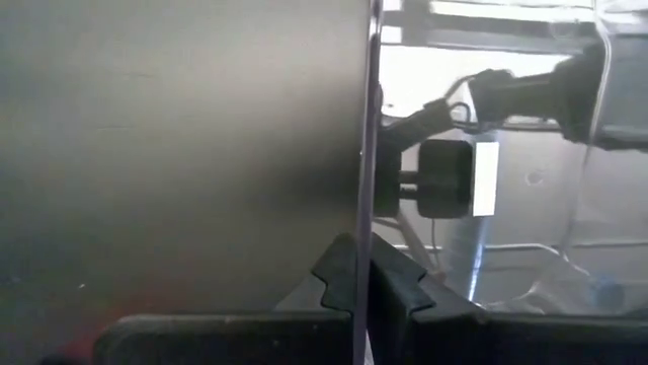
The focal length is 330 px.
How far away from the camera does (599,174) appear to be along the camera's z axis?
0.487 feet

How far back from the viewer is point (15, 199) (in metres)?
0.175

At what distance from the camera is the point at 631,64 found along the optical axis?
138mm

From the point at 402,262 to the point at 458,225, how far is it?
90 millimetres

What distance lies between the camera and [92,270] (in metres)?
0.181

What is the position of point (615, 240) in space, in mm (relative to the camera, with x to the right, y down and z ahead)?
(137, 26, 154)

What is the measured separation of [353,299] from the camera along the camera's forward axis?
64mm

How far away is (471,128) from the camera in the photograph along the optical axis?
0.148 m

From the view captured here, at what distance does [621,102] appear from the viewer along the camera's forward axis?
0.463ft

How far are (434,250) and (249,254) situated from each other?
94mm

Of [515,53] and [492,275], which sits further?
[492,275]

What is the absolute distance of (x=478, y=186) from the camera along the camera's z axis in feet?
0.504

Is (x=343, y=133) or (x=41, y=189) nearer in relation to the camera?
(x=343, y=133)

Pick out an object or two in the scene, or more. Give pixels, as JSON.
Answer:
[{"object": "clear bin wall", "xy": [367, 152]}]

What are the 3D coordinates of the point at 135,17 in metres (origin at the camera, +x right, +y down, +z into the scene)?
(-0.088, -0.077, 0.149)

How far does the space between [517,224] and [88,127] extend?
8.52 inches

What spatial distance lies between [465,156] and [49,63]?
20.4cm
